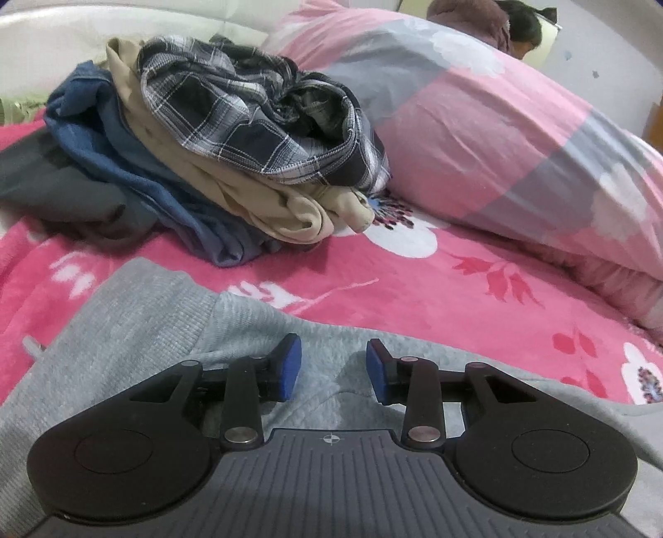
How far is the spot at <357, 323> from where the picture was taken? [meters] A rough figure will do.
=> 0.21 meters
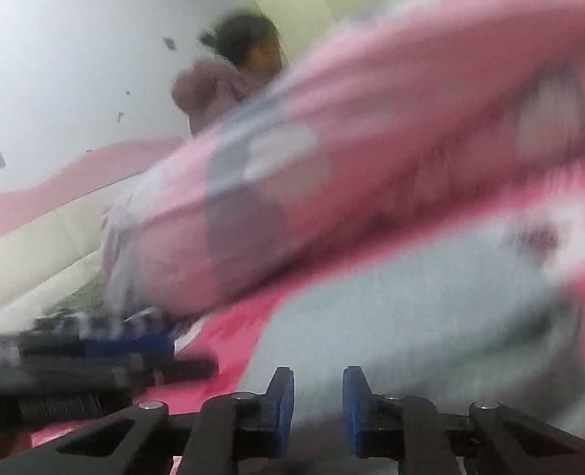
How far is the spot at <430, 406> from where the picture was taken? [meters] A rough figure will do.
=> 0.09 meters
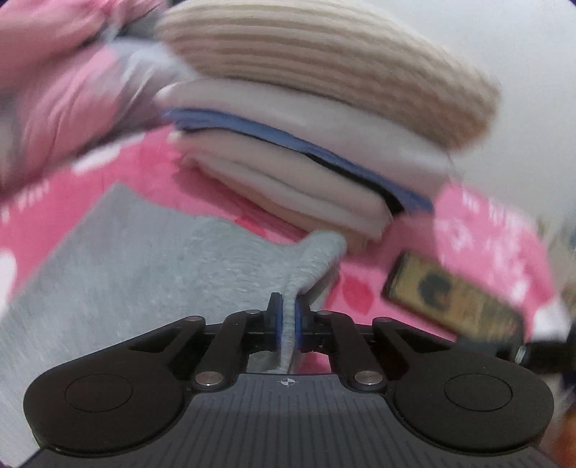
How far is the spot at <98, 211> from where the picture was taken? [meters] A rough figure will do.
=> 0.22 meters
